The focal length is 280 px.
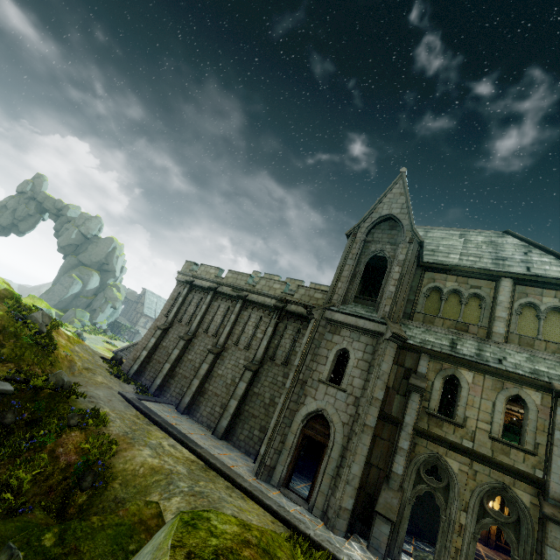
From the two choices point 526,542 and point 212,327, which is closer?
point 526,542

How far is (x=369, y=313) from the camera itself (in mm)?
15039

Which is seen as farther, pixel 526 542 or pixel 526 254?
pixel 526 254

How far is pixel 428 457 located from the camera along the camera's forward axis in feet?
38.7

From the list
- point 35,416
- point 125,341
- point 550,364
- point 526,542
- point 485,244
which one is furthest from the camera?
point 125,341

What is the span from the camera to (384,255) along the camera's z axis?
54.7 ft

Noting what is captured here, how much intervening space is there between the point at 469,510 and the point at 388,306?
27.7ft

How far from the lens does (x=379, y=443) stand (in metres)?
12.8

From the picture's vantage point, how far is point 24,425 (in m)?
10.7

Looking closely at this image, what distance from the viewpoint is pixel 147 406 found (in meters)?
16.0

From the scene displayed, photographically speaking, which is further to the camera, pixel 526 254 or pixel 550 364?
pixel 526 254

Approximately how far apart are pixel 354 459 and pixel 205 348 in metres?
12.9

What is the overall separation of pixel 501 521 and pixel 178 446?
43.2ft

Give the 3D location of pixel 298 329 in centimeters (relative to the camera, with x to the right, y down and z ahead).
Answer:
(125, 329, 1864)

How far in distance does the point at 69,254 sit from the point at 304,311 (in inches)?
2425

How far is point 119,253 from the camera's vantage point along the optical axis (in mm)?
62938

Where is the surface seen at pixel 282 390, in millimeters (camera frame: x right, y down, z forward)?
(133, 6726, 17016)

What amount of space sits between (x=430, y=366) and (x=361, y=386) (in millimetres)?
3408

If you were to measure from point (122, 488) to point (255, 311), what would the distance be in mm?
12753

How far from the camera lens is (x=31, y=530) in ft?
17.6

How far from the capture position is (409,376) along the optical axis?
13531 mm

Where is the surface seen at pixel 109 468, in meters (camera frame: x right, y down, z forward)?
(-5.92, 6.56, 9.74)

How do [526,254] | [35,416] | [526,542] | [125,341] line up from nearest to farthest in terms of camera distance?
1. [526,542]
2. [35,416]
3. [526,254]
4. [125,341]
